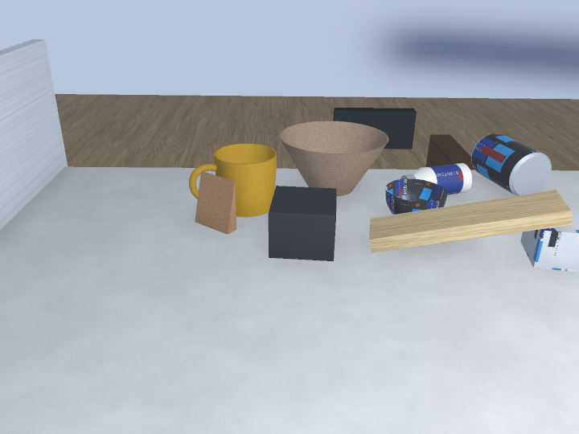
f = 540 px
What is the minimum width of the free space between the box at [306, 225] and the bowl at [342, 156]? 6.9 centimeters
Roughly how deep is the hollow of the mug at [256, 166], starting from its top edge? 7.6 centimeters
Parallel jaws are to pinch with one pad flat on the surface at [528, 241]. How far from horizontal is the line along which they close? 0°
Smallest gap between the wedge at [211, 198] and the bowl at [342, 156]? 12.1 centimeters
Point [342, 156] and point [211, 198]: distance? 19.1 centimeters
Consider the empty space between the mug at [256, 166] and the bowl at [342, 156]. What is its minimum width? 2.1 centimeters
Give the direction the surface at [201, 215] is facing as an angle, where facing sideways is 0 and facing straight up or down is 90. 15°
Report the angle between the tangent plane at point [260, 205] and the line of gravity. 5°
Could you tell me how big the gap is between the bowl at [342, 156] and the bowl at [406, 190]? 4.5 centimeters
